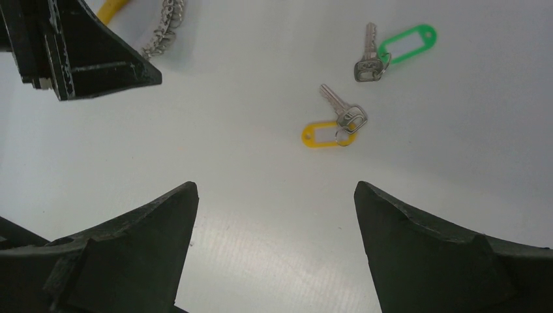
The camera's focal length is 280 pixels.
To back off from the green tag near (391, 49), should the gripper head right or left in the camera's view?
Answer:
left
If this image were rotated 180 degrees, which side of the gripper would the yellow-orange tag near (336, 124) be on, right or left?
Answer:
left
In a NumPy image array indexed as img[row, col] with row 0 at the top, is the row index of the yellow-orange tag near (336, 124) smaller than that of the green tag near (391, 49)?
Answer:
no
